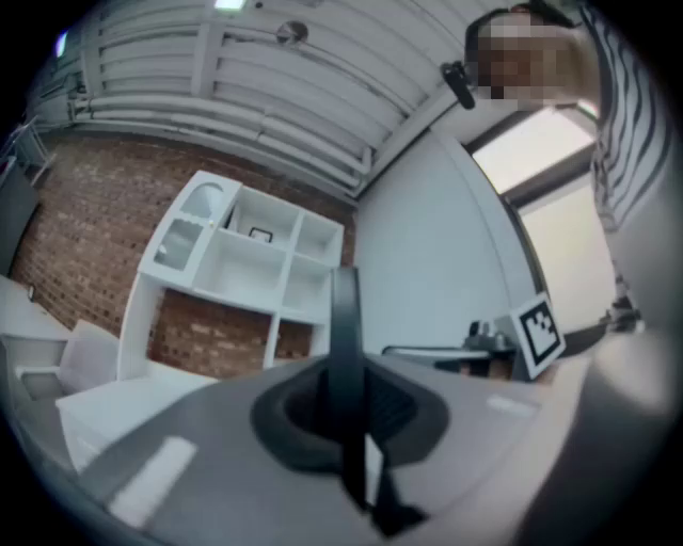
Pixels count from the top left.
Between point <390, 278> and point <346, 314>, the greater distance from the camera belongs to point <390, 278>.
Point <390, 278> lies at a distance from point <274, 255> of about 29 inches.
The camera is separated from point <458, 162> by 29 inches.
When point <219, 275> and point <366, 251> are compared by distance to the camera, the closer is point <219, 275>.
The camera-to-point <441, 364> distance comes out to 5 inches.
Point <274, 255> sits 35 inches from the camera.
